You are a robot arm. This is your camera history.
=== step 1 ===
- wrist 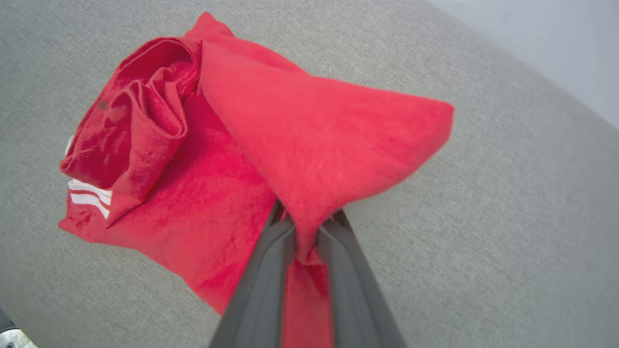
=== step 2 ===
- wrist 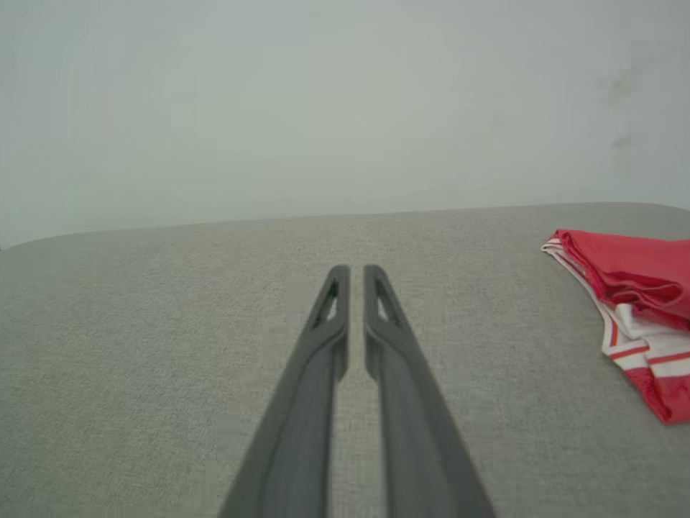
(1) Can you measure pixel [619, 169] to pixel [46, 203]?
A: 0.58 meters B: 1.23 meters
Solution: B: 1.23 meters
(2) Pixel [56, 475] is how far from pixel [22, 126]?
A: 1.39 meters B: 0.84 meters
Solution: B: 0.84 meters
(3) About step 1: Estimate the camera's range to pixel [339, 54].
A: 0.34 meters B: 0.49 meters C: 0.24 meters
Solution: C: 0.24 meters
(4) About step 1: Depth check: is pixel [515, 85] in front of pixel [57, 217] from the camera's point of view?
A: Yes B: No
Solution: B: No
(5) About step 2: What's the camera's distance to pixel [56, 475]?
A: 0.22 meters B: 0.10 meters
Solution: A: 0.22 meters
